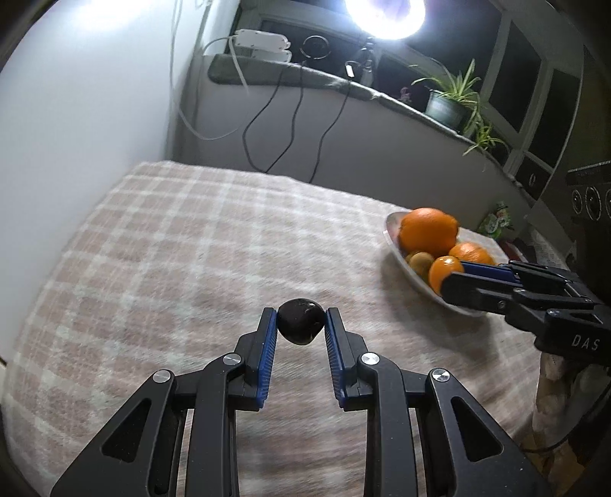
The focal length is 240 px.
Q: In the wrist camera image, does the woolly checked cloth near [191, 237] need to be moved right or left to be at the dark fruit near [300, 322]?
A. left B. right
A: B
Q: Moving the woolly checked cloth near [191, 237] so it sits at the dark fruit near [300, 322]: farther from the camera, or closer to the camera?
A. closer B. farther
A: A
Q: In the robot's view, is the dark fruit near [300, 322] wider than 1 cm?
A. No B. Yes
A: B
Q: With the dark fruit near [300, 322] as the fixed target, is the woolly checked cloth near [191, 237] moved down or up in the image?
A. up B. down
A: B
